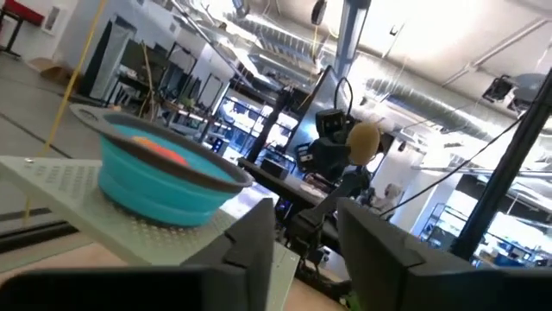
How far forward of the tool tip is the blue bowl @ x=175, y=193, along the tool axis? 0.155 metres
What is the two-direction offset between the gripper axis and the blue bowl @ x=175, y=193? Left by 0.114 metres, down by 0.074 metres
